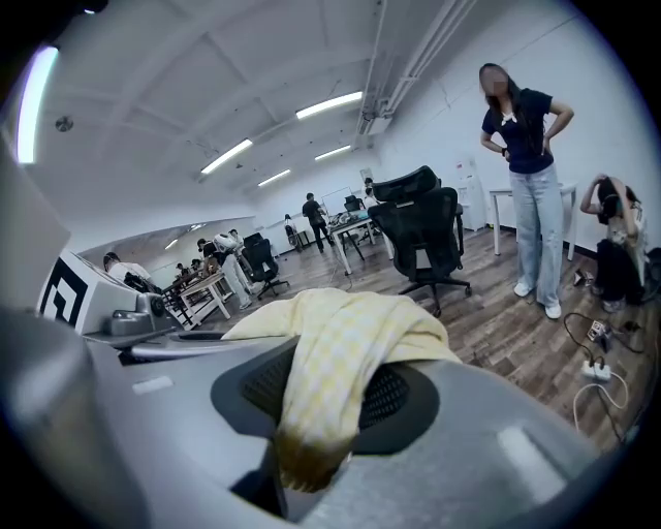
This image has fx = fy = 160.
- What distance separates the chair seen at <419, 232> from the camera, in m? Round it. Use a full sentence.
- From the viewpoint of this photo, the chair seen at <419, 232> is 0.88 metres away.
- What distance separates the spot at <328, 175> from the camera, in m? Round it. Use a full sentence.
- From the viewpoint of this photo, the spot at <328, 175> is 5.14 metres away.
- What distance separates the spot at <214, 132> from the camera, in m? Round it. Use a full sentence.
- From the viewpoint of this photo, the spot at <214, 132> is 2.20 metres away.
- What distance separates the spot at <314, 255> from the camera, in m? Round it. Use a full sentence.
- From the viewpoint of this photo, the spot at <314, 255> is 4.46 metres away.
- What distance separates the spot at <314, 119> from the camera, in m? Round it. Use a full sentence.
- From the viewpoint of this photo, the spot at <314, 119> is 3.01 metres away.
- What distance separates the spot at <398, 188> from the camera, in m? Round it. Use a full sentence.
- From the viewpoint of this photo, the spot at <398, 188> is 0.64 metres away.
